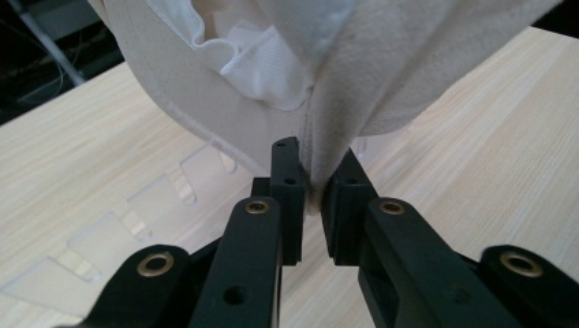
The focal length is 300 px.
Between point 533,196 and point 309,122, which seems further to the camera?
point 533,196

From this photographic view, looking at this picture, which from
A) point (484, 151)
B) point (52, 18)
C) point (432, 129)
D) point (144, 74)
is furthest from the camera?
point (52, 18)

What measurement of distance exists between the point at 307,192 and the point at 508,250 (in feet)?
0.186

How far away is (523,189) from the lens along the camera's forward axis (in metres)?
0.226

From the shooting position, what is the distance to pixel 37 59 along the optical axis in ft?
4.633

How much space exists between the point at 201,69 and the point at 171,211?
106 mm

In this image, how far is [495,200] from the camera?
22.4 centimetres

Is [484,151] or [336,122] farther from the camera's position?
[484,151]

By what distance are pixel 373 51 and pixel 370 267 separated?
0.056 metres

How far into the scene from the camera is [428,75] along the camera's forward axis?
7.9 centimetres

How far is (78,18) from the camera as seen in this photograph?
1237 mm

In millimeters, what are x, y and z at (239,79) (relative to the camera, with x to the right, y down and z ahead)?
(-25, -44, 155)

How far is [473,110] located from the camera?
0.925 feet

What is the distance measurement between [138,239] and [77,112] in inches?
9.31

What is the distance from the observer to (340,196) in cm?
8.5

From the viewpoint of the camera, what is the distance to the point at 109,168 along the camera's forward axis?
28.5cm

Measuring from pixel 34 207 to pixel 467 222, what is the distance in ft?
1.199

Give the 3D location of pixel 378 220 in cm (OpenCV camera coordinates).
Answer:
(2.2, 1.4, 7.2)

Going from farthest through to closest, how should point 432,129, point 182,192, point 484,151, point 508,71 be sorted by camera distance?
1. point 508,71
2. point 432,129
3. point 484,151
4. point 182,192

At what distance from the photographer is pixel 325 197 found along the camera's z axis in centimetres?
9.9

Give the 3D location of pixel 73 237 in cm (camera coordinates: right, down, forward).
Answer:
(-12.3, 4.2, 16.7)

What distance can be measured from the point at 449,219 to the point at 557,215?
7.4cm

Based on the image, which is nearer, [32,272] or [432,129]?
[32,272]
